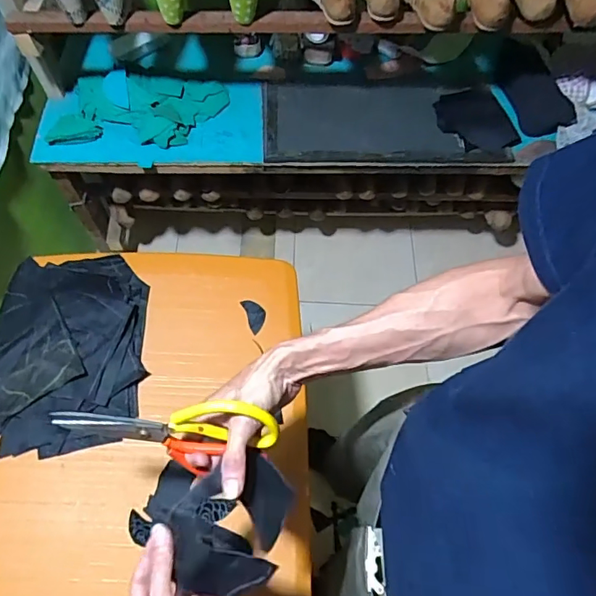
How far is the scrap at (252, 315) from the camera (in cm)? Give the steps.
Edges: (244, 300), (257, 334)
True span across the view: about 5.8 cm
Span in pixels = sqrt((257 - 244)^2 + (334 - 300)^2) = 36 px
Focal length: about 480 px
Distance from the camera = focal length * true span / span in pixels = 480 * 5.8 / 36 = 77.3 cm
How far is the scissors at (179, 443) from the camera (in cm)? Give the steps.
Edges: (55, 425), (265, 411)
True span across the view: about 20.7 cm
Span in pixels = sqrt((265 - 55)^2 + (425 - 411)^2) = 210 px
Distance from the camera = focal length * true span / span in pixels = 480 * 20.7 / 210 = 47.3 cm
